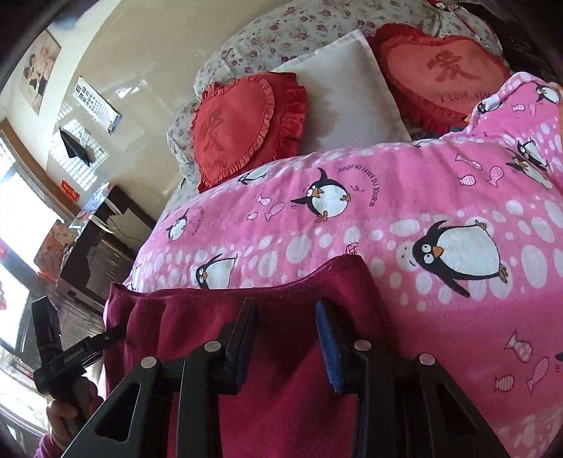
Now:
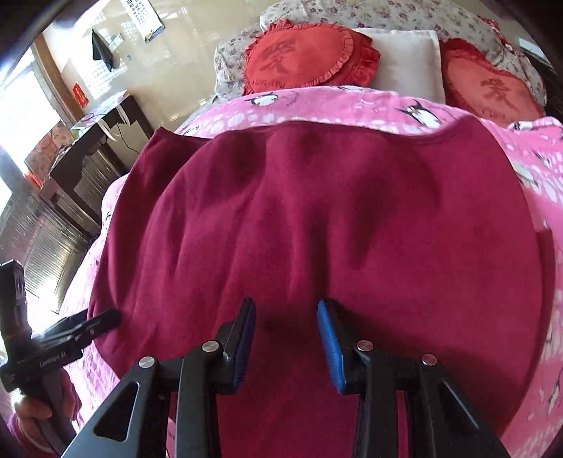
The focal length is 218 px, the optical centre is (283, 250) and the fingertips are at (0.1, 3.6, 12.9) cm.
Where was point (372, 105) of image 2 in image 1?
[267, 206]
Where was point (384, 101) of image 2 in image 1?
[282, 190]
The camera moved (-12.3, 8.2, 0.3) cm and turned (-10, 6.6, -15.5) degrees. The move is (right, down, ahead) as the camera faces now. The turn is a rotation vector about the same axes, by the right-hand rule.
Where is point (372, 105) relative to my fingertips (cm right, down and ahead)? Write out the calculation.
In image 1: (267, 206)
Lens distortion: too large to triangulate
Depth ≈ 19.2 cm
Right of the camera ≈ 10.2 cm
Down from the camera ≈ -16.5 cm
Offset = (right, down, depth) - fingertips = (10.2, -16.5, 19.2) - (0.1, 3.6, 12.9) = (10.1, -20.1, 6.3) cm
Would closing now pinch that exact spot? no
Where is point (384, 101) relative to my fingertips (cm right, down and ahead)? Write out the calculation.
In image 1: (282, 190)
Lens distortion: too large to triangulate
Depth ≈ 19.3 cm
Right of the camera ≈ 12.0 cm
Down from the camera ≈ -17.7 cm
Offset = (right, down, depth) - fingertips = (12.0, -17.7, 19.3) - (0.1, 3.6, 12.9) = (11.9, -21.3, 6.4) cm
Would closing now pinch that exact spot? no
